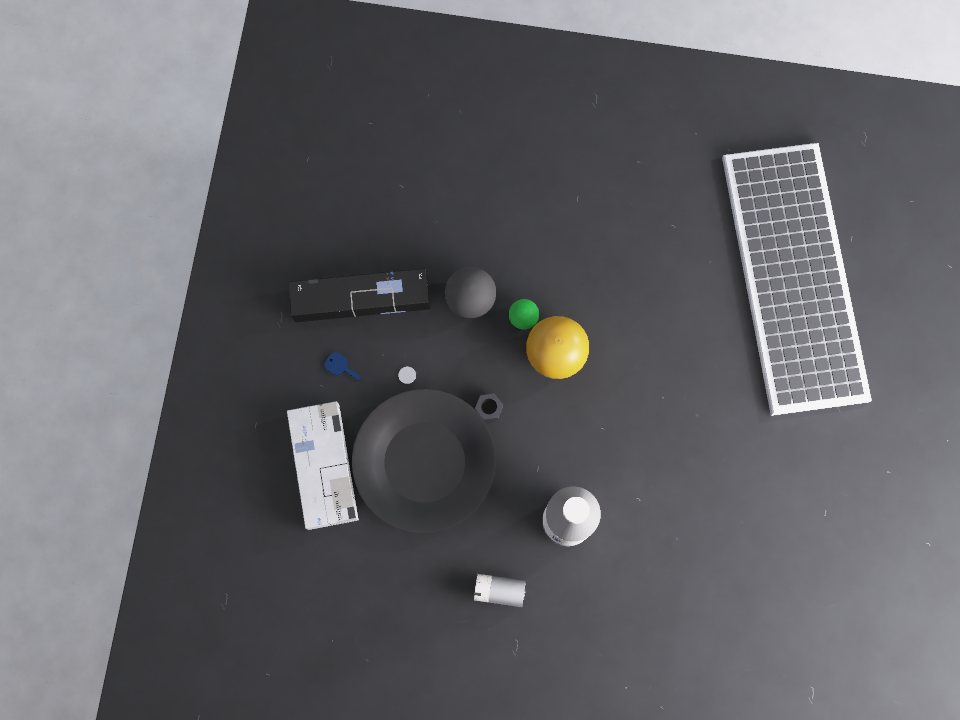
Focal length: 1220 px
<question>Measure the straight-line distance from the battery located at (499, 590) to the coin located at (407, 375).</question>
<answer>Approximately 0.30 metres</answer>
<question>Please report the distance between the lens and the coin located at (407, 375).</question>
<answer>Approximately 1.60 metres</answer>
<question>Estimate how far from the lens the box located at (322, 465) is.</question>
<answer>Approximately 1.54 metres</answer>
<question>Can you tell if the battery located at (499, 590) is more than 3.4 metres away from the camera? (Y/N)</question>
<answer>N</answer>
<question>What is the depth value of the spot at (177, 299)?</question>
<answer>Approximately 2.27 metres</answer>
